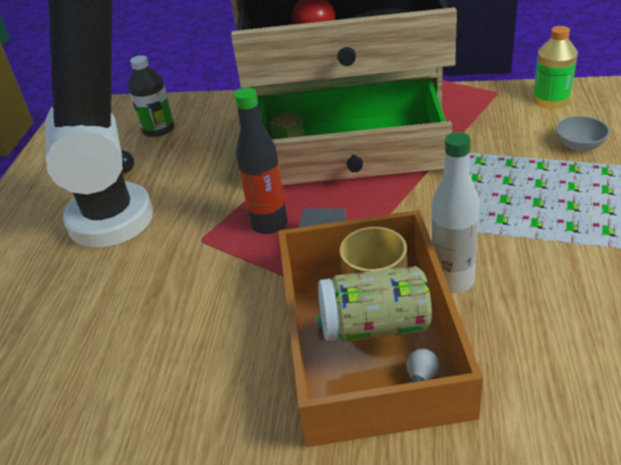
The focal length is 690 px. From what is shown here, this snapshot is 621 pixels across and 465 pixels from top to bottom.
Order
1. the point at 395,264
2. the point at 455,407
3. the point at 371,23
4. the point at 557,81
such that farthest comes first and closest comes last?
the point at 557,81 → the point at 371,23 → the point at 395,264 → the point at 455,407

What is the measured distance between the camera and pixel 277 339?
91.6 cm

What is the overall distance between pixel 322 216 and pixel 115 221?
1.083 feet

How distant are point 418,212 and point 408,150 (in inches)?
7.55

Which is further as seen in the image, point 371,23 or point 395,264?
point 371,23

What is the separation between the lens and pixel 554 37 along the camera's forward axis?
1217 millimetres

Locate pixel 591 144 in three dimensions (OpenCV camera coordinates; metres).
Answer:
(0.465, -0.146, 1.132)

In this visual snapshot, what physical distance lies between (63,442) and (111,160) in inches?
15.96

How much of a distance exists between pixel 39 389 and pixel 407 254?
53.0 centimetres

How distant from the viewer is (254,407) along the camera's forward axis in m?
0.837

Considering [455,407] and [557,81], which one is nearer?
[455,407]

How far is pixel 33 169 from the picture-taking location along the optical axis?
4.277ft

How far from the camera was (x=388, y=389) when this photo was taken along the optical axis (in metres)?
0.741

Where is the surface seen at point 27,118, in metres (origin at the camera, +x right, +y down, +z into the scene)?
(-1.107, -0.446, 2.736)

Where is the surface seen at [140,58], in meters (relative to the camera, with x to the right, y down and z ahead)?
(-0.313, -0.320, 1.282)

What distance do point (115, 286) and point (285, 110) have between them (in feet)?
1.520

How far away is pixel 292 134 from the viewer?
4.051 feet

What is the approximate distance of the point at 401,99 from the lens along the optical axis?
1.273 m

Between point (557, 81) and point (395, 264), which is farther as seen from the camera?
point (557, 81)

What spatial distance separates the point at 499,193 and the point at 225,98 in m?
0.623

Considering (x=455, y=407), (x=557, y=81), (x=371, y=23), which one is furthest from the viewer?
(x=557, y=81)

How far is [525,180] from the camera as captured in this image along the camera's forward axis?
112.2cm

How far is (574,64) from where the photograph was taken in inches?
48.56
